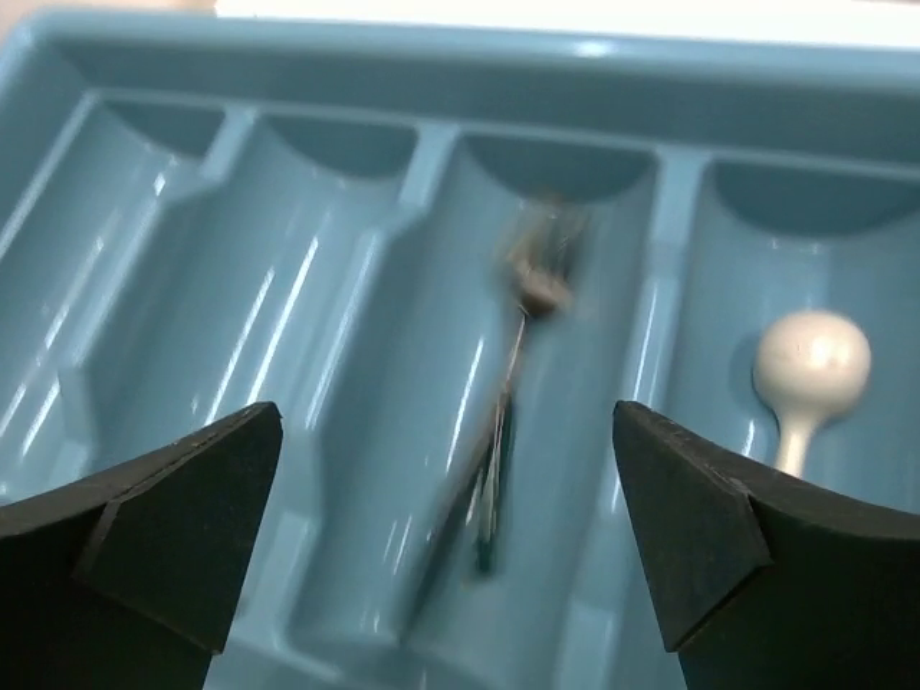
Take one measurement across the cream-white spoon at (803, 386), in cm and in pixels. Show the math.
Physical size ≈ 4.1 cm
Endpoints: (757, 354), (842, 414)
Apparent size = √((842 - 757)² + (414 - 354)²) = 104 px
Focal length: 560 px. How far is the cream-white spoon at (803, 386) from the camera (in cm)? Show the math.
Depth = focal length × physical size / apparent size = 560 × 4.1 / 104 = 22.1 cm
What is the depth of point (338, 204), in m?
0.33
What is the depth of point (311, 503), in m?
0.23
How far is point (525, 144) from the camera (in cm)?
27.6
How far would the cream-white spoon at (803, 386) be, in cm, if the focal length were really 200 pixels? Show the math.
Depth = focal length × physical size / apparent size = 200 × 4.1 / 104 = 7.9 cm
